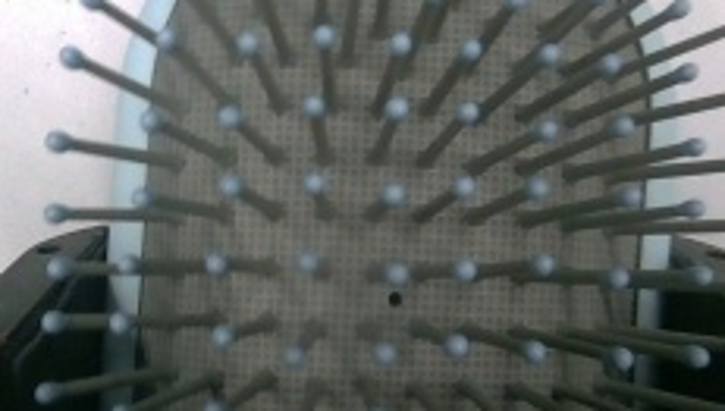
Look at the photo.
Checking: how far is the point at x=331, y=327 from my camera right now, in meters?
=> The camera is 0.077 meters from the point at x=331, y=327.
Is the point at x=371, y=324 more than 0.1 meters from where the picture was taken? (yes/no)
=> No
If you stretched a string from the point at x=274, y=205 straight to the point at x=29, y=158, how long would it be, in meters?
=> Somewhere around 0.048 meters.
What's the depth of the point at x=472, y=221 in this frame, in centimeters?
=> 7.9 centimeters, roughly.
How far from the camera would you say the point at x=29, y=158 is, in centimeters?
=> Depth: 10.1 centimeters.
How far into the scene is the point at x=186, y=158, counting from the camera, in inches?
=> Roughly 3.1 inches.
